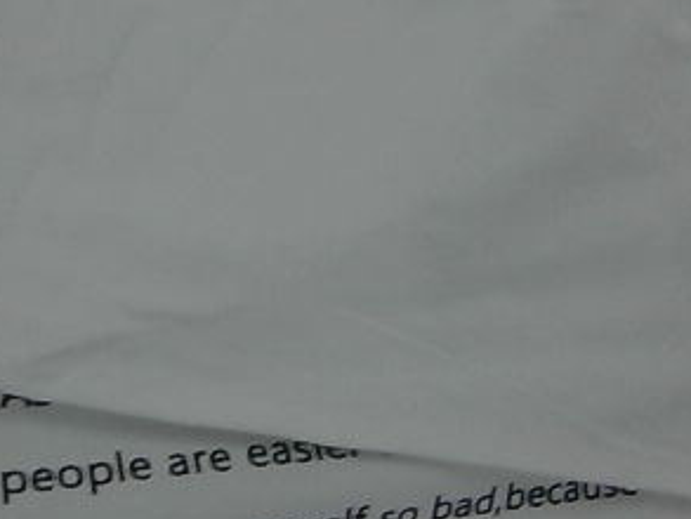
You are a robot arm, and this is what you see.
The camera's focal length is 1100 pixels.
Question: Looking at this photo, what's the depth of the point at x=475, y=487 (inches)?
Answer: Depth: 12.8 in.

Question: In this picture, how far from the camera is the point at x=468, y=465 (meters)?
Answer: Looks like 0.325 m.

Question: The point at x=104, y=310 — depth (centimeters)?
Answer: About 28.9 cm.

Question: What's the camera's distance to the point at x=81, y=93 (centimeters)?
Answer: Depth: 29.3 cm.

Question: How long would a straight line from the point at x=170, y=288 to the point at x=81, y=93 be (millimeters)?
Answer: Somewhere around 59 mm.

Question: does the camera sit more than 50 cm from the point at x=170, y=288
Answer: no

